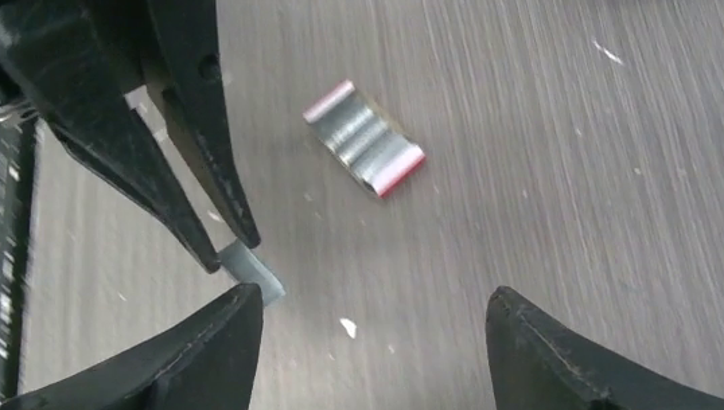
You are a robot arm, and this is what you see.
* **lens-to-surface at column 376, row 27 distance:** 0.392m
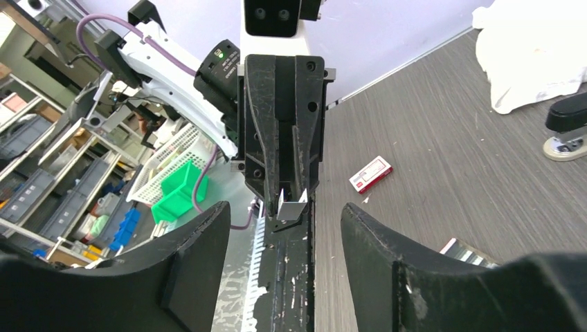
* **lens-to-surface at column 124, row 161 distance:** 4.246m
